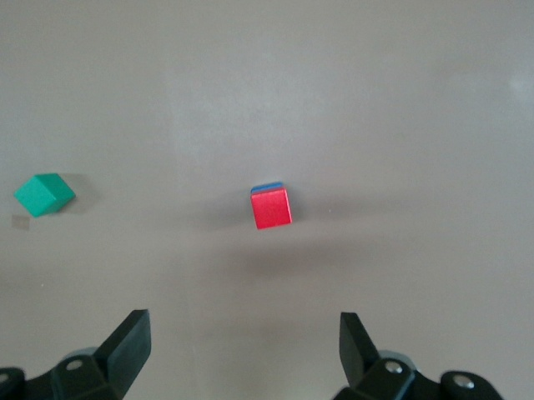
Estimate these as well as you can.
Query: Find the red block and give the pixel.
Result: 271,207
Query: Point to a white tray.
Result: I don't see any white tray in this image.
